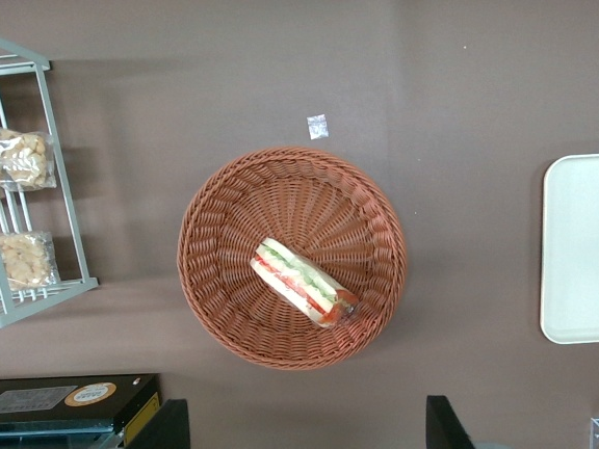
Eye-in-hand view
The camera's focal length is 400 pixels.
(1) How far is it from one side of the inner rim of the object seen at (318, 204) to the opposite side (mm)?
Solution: 274
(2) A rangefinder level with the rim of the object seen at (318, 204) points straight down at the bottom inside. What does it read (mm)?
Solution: 46
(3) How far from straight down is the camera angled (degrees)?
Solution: 9
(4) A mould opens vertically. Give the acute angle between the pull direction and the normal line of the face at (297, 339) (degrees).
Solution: 54
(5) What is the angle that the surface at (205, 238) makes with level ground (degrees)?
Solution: 58
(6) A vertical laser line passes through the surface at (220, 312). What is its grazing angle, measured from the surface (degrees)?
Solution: 30
